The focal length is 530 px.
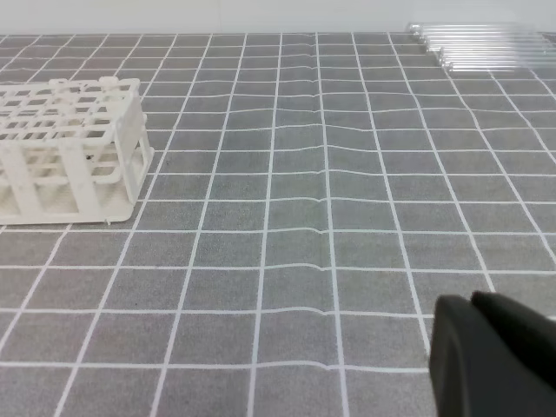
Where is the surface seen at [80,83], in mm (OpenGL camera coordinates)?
(-147, 109, -417)

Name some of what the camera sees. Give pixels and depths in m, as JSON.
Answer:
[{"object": "holder", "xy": [68, 148], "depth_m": 0.344}]

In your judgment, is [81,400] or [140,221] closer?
[81,400]

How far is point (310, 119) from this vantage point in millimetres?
509

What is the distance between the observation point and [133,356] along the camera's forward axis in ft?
0.944

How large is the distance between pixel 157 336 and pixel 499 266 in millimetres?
214

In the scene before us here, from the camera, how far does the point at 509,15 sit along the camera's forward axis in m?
0.715

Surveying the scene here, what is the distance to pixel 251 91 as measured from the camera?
56.7 cm

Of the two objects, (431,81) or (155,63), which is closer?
(431,81)

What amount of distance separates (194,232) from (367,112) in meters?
0.238

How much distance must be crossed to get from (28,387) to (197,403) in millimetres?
89

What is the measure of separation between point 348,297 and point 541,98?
0.355m

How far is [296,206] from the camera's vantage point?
1.287 ft

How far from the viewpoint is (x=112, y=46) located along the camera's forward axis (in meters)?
0.697

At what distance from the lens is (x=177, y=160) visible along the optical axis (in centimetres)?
45.4

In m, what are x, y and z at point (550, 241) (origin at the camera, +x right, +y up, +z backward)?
(0.187, -0.012, -0.354)

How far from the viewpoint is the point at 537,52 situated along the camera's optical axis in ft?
2.096

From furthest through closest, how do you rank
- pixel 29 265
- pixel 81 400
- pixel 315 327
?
pixel 29 265
pixel 315 327
pixel 81 400
